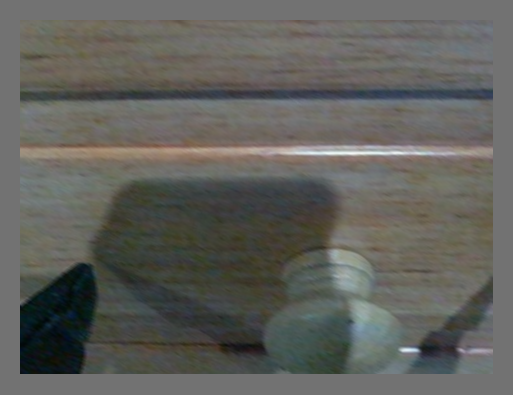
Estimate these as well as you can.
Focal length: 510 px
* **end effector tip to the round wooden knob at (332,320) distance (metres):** 0.017
